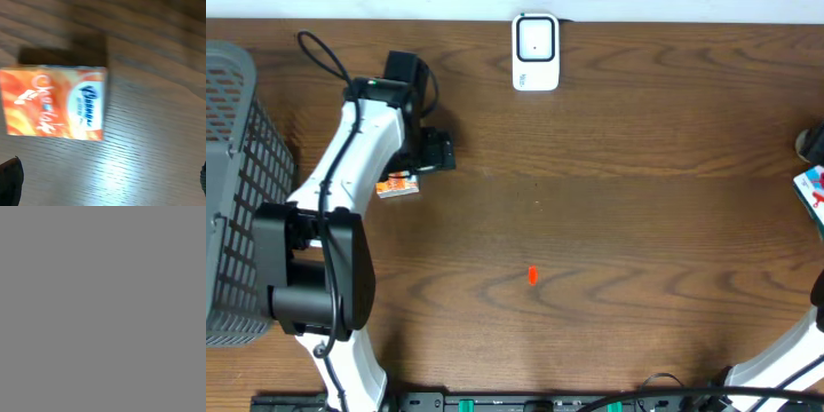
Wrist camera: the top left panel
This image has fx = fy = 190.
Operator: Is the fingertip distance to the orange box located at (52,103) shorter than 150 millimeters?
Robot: yep
